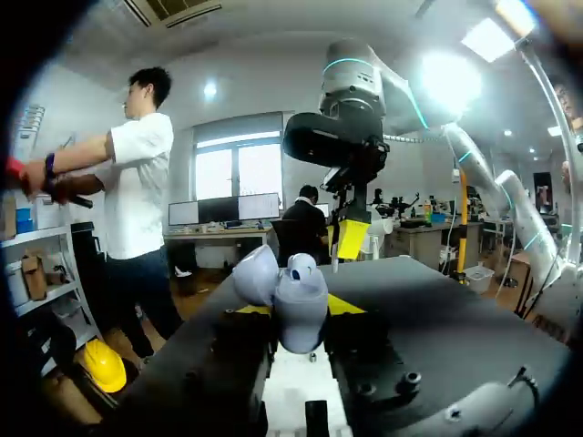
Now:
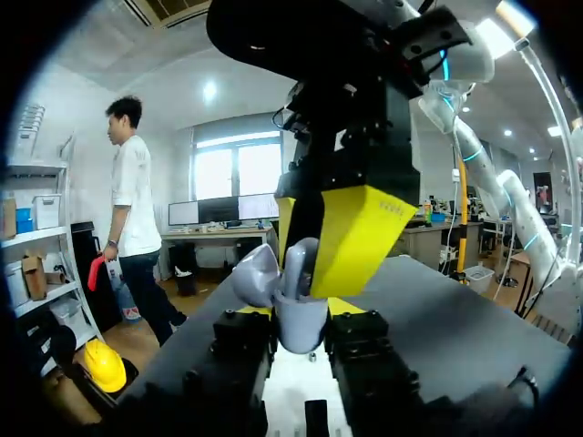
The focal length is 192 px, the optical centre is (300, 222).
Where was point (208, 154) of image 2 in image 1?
[208, 154]
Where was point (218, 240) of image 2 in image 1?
[218, 240]
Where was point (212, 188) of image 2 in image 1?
[212, 188]
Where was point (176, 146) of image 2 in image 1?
[176, 145]
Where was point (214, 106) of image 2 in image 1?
[215, 106]
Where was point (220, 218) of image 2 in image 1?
[220, 218]
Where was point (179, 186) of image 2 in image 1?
[180, 185]
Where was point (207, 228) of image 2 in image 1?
[207, 229]
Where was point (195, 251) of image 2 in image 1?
[195, 251]
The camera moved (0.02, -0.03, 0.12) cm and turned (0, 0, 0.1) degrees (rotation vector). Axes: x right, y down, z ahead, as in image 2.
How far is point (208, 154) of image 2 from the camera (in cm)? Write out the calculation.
In image 1: (208, 154)
Lens distortion: too large to triangulate
Depth ≈ 293.2 cm
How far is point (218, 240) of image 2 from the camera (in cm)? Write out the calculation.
In image 1: (218, 240)
Lens distortion: too large to triangulate
Depth ≈ 278.9 cm
